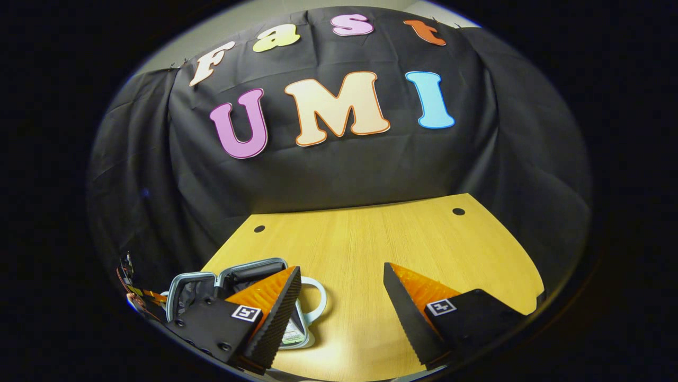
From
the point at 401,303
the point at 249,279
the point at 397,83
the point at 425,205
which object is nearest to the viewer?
the point at 401,303

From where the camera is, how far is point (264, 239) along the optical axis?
0.62m

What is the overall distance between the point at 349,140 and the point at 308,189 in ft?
0.95

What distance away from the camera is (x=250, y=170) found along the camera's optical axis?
67.5 cm

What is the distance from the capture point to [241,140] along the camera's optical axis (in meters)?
0.60

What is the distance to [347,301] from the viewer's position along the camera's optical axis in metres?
0.34

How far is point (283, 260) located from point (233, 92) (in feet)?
2.61

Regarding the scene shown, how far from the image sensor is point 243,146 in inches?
24.00

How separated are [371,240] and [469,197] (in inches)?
22.24

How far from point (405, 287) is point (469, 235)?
53.6 centimetres

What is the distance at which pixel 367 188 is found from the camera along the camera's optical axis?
0.71m

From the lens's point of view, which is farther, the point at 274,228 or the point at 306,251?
the point at 274,228

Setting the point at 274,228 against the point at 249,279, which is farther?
the point at 274,228

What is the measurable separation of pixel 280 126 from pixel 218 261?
0.66 m

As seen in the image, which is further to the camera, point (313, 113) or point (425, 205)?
point (425, 205)

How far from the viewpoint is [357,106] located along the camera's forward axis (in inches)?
22.08

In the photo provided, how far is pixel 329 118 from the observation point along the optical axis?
58.1cm

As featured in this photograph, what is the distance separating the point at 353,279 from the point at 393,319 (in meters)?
0.17

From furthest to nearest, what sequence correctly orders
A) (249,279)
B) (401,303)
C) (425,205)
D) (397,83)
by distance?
(425,205), (397,83), (249,279), (401,303)

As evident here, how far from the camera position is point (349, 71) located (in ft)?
1.63

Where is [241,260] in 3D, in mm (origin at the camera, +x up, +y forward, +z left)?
(-266, 509, 359)

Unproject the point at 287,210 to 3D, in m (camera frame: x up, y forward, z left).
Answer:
(-0.074, 0.775, 0.244)

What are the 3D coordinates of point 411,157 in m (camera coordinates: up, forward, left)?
(0.183, 0.638, -0.296)
